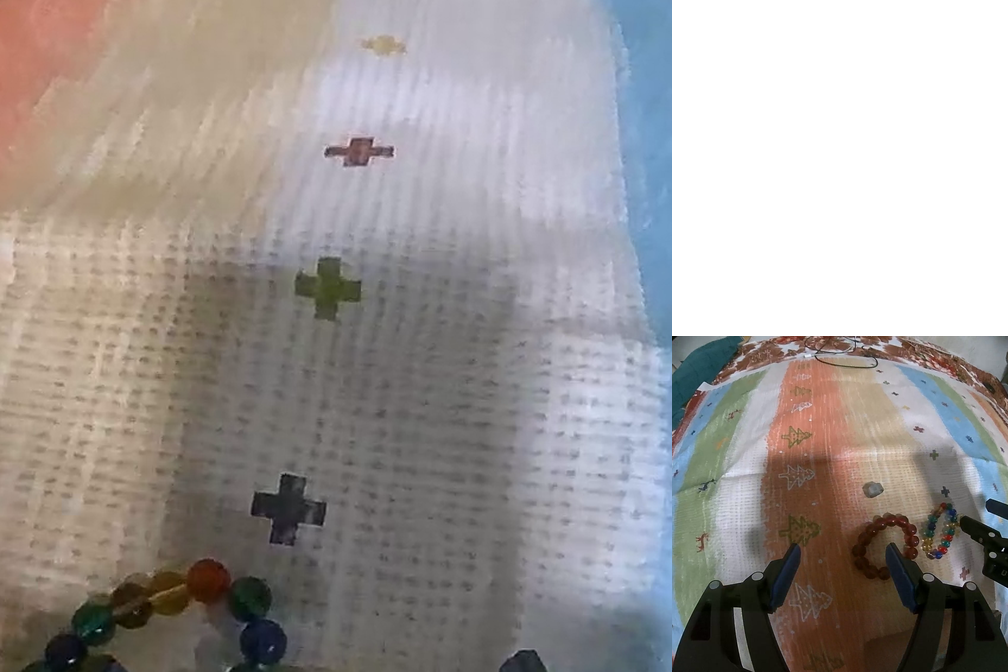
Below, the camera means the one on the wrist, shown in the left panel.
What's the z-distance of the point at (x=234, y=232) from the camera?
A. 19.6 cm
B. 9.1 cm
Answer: A
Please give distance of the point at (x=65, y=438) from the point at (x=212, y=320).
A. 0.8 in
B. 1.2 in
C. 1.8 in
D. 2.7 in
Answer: C
